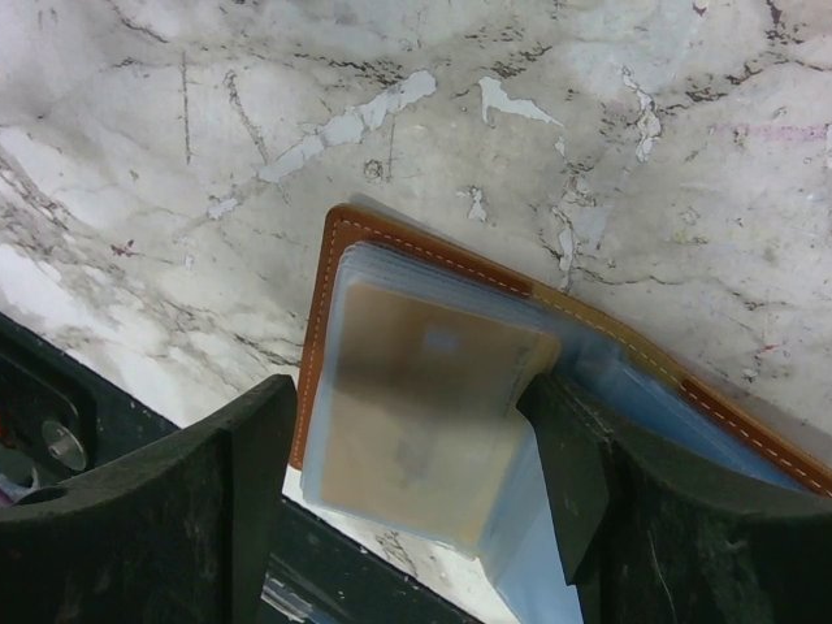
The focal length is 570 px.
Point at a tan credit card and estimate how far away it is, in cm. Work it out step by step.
Pixel: (440, 364)
Endpoints: (334, 385), (517, 446)
Span in pixels = sqrt((517 - 334)**2 + (446 - 385)**2) = 193 px
Actual span ~ 5.3 cm
Depth = focal length * actual span / span in pixels = 570 * 5.3 / 193 = 15.7 cm
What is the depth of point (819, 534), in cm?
4.4
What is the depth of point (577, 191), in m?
0.129
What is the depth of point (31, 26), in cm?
17.9
